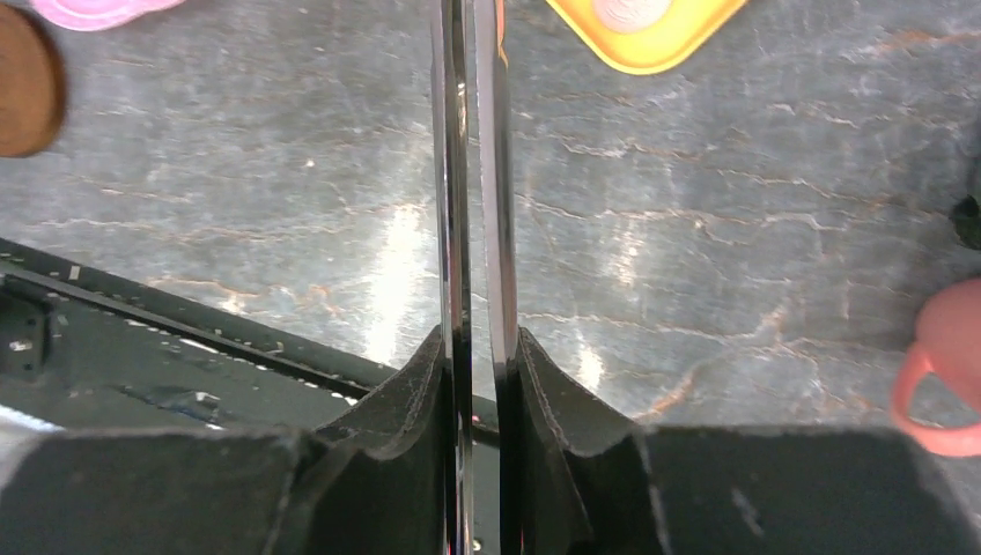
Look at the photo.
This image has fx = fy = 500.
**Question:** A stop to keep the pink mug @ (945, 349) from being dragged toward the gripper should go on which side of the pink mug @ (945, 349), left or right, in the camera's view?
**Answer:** left

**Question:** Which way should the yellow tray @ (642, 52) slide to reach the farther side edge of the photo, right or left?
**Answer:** left

